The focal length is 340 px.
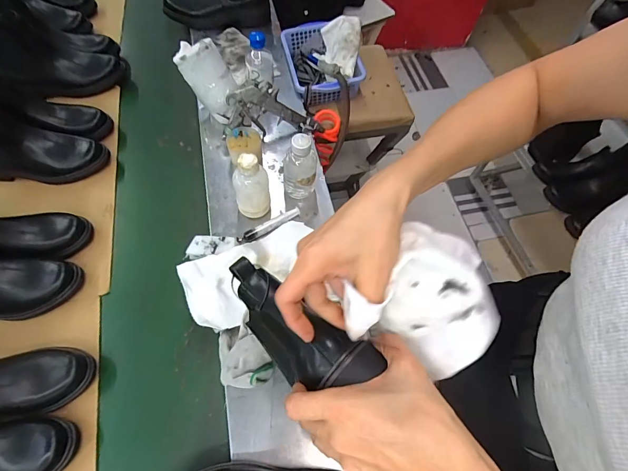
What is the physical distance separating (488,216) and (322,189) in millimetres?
1218

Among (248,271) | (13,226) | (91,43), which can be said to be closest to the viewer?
(248,271)

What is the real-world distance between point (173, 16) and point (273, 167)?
551 millimetres

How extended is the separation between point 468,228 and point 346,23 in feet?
3.60

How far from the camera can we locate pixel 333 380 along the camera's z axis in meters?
0.26

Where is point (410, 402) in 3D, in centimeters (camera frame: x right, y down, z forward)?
(6.5, 11.3, 22.8)

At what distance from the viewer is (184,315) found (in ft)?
1.86

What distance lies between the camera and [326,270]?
24.7 centimetres

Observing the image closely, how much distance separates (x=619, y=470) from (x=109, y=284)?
0.66m

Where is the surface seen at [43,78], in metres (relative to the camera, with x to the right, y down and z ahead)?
(-0.583, -0.339, 0.730)

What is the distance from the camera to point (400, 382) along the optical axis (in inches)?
9.49

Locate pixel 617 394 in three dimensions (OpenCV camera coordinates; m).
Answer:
(0.167, 0.087, 0.186)

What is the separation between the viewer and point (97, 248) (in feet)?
1.98

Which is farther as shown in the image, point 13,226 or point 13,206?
point 13,206

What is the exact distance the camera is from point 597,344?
204mm

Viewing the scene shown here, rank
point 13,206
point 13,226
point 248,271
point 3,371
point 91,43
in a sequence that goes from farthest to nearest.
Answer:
point 91,43, point 13,206, point 13,226, point 3,371, point 248,271

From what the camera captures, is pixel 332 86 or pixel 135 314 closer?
pixel 135 314

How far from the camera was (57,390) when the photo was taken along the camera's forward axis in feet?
1.56

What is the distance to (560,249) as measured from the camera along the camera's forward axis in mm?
1403

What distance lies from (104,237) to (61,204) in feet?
0.41

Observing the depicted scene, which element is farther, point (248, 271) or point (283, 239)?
point (283, 239)

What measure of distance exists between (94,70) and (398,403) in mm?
929

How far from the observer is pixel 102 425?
1.628 ft
